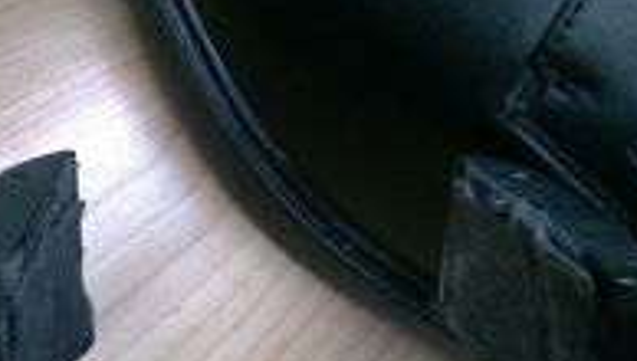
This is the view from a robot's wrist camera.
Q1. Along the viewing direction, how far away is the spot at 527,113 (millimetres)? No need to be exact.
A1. 123mm, roughly.

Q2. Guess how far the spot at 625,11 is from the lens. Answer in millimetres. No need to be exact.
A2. It's about 119mm away.

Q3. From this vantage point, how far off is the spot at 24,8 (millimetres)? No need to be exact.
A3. 152mm, roughly.

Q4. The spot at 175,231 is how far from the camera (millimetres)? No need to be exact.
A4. Close to 149mm.

